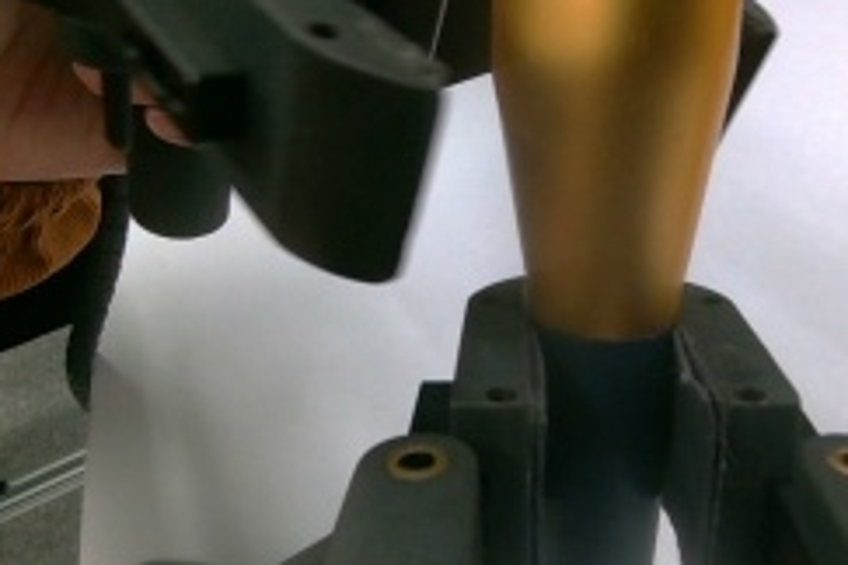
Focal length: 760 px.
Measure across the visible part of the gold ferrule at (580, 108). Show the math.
Physical size ≈ 2.1 cm
Endpoints: (500, 108), (724, 108)
Size in the image = 724 - 500 = 224 px
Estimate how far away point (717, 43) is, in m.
0.07
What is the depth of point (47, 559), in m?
1.13
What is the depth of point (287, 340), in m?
0.30
